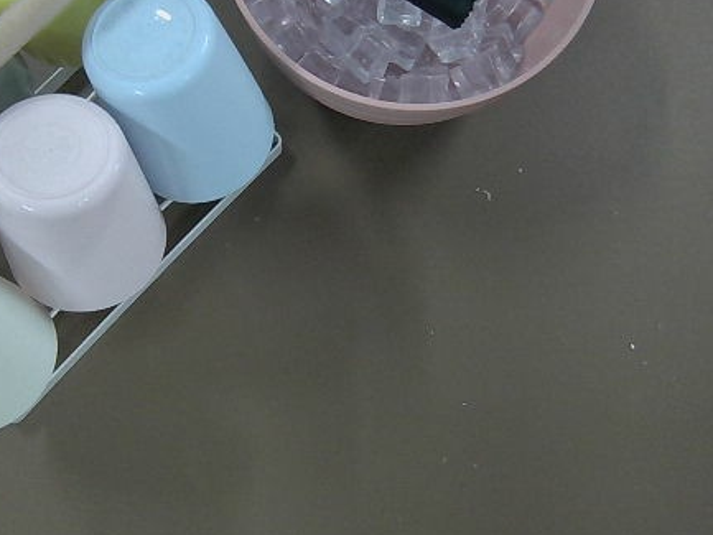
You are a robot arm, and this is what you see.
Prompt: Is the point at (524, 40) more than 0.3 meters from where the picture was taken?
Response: Yes

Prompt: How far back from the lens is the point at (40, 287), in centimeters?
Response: Depth: 33 centimeters.

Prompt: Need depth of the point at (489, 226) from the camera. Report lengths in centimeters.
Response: 47 centimeters, roughly.

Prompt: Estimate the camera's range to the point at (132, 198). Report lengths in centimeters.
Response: Around 32 centimeters.

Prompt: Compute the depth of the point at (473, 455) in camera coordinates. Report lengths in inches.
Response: 17 inches or so.

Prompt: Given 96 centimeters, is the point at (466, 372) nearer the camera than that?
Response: Yes

